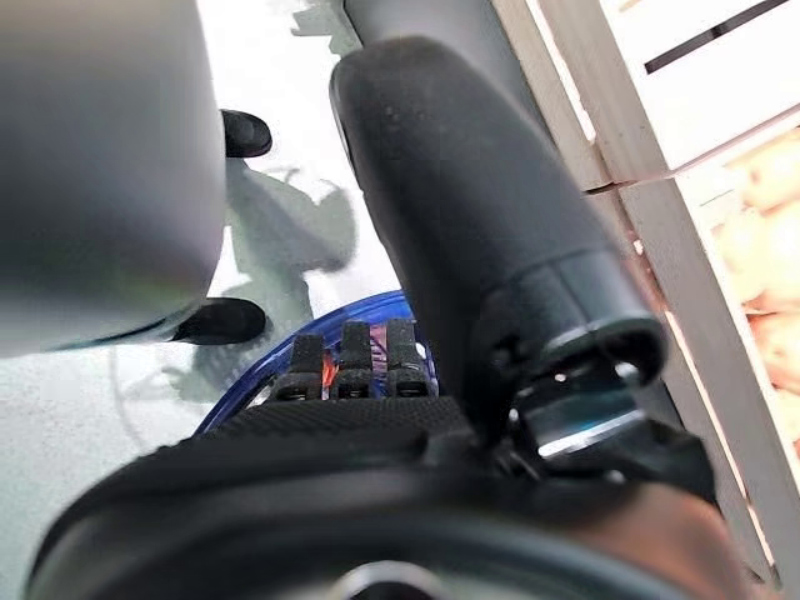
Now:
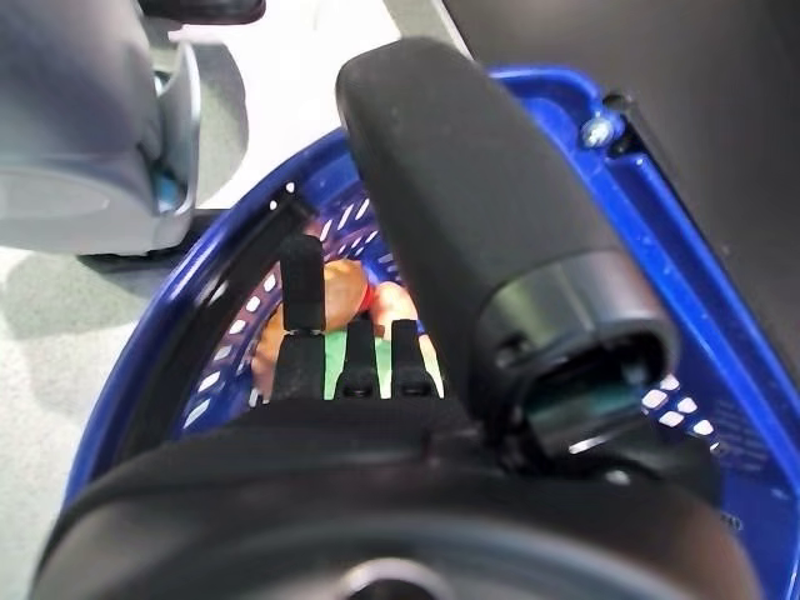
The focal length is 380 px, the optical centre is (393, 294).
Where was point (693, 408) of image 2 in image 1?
hidden
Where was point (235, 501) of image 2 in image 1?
on the gripper
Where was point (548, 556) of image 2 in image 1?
on the gripper
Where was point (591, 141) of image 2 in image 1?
hidden
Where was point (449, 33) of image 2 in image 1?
hidden
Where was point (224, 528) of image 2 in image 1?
on the gripper
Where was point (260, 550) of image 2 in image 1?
on the gripper
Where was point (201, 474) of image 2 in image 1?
on the gripper
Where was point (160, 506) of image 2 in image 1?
on the gripper
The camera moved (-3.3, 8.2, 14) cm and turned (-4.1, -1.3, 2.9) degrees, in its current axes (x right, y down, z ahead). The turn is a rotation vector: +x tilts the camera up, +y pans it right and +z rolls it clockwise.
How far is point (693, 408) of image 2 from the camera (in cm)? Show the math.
Match in image 1: hidden, so can't triangulate
Estimated depth ≈ 28.0 cm
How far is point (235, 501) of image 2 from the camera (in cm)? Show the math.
Match in image 1: it moves with the camera, so can't triangulate
Estimated depth ≈ 5.1 cm
